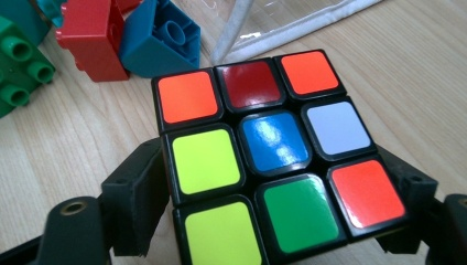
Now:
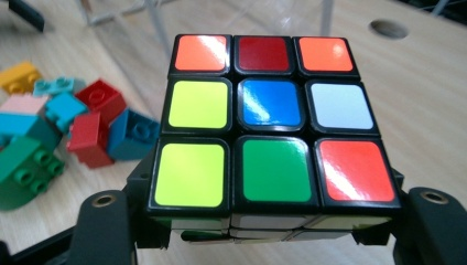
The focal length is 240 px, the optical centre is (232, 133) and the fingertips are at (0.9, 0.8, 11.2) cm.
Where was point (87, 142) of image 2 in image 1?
[89, 35]
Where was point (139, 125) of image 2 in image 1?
[172, 23]
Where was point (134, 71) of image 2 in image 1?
out of view
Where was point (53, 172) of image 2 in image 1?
[37, 77]
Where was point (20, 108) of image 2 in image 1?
out of view
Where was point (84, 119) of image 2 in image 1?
[84, 0]
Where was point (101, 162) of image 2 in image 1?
[110, 74]
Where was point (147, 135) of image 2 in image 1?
[181, 42]
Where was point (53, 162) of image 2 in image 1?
[37, 62]
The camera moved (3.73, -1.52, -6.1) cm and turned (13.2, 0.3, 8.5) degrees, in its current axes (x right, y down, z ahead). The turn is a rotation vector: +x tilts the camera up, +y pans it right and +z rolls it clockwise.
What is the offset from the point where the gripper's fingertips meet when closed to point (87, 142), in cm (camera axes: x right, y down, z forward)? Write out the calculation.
Same point in image 1: (89, 35)
Lens distortion: small
Corrected for the turn = (89, 35) rotated by (-13.2, -0.3, -8.5) degrees = (87, 115)
Shift in y = 115 - 142 = -27 px
Pixels from centre = 115 - 133 = -18 px
Depth = (focal length × move down - pixels from centre × move ahead) / shift = (240 × (-1.52) - (-18) × (-6.1)) / (-27) = (-364.8 - 109.8) / (-27) = -474.6 / (-27) = 17.6 cm
Right of the camera ≈ -10.8 cm
Down from the camera ≈ 0.7 cm
From the fingertips = (right, down, depth) - fingertips = (-10.8, 0.7, 17.6) - (0.9, 0.8, 11.2) = (-11.7, -0.1, 6.4) cm
Between the fingers? no
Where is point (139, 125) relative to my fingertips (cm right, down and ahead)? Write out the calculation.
Same point in image 1: (172, 23)
Lens distortion: small
Corrected for the turn = (172, 23) rotated by (-13.2, -0.3, -8.5) degrees = (164, 93)
Shift in y = 93 - 125 = -32 px
Pixels from centre = 93 - 133 = -40 px
Depth = (focal length × move down - pixels from centre × move ahead) / shift = (240 × (-1.52) - (-40) × (-6.1)) / (-32) = (-364.8 - 244) / (-32) = -608.8 / (-32) = 19.0 cm
Right of the camera = (x - centre x) × depth / focal length = (139 - 232) × 19.0 / 240 = -7.4 cm
Down from the camera = (y - centre y) × depth / focal length = (125 - 133) × 19.0 / 240 = -0.6 cm
From the fingertips = (right, down, depth) - fingertips = (-7.4, -0.6, 19.0) - (0.9, 0.8, 11.2) = (-8.3, -1.4, 7.8) cm
Between the fingers? no
